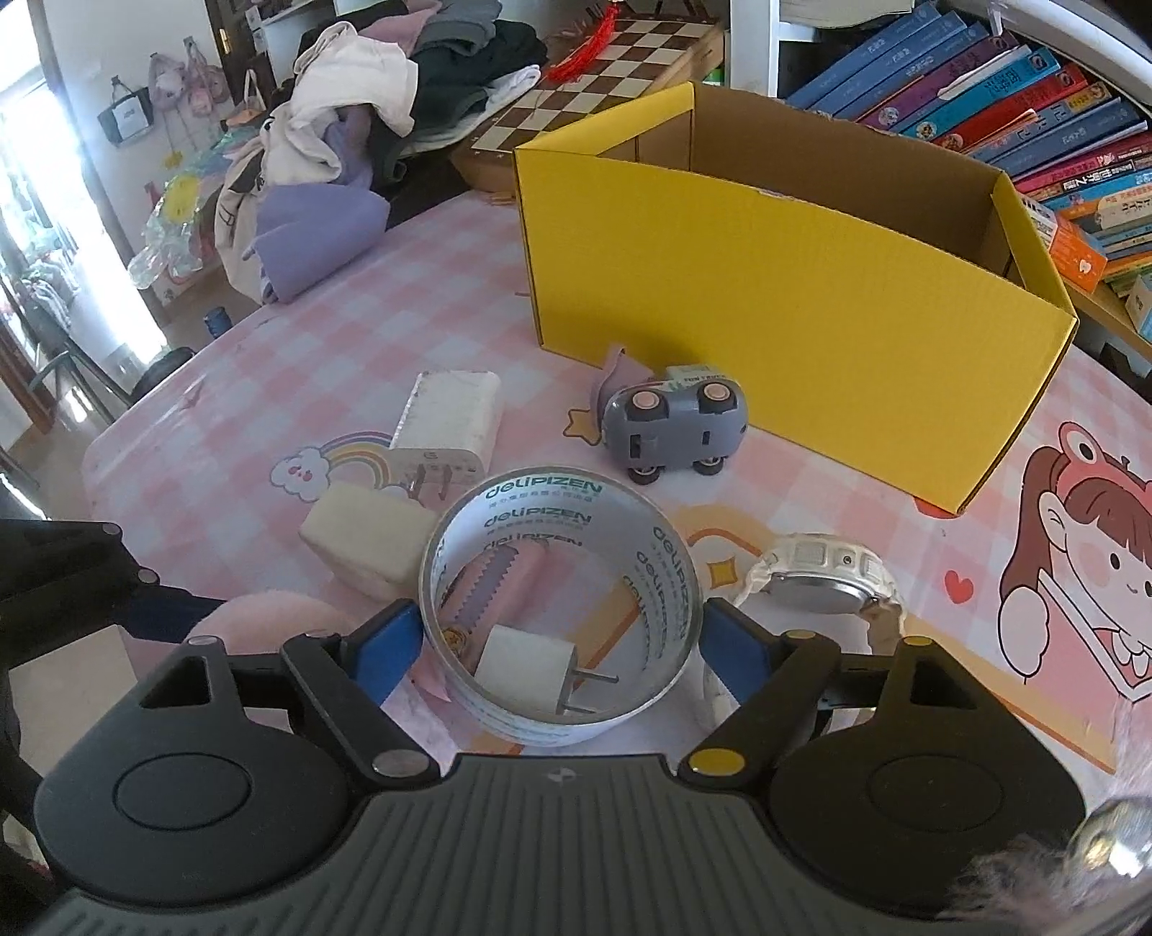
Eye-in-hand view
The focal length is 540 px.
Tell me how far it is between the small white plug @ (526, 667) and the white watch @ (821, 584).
Approx. 3.9 in

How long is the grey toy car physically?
Approx. 2.4 in

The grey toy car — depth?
Approx. 8.2 in

